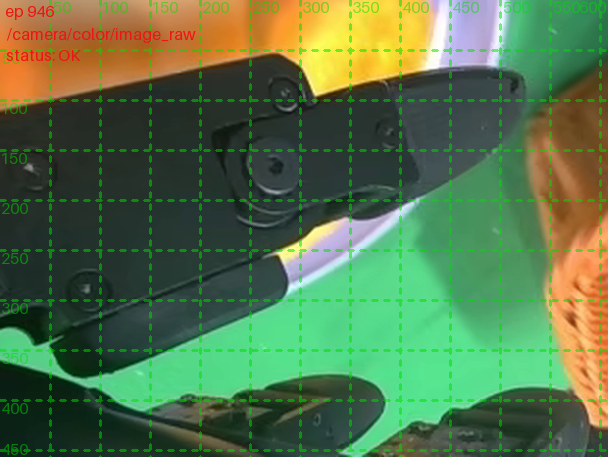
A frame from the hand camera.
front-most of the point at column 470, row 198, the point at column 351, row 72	the point at column 351, row 72
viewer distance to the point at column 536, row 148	298 millimeters
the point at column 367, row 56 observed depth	204 millimeters
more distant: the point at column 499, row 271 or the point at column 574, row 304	the point at column 499, row 271
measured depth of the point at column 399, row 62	214 millimeters
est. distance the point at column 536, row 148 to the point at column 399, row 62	108 millimeters
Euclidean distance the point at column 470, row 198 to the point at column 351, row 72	140 millimeters
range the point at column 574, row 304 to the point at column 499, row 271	125 millimeters
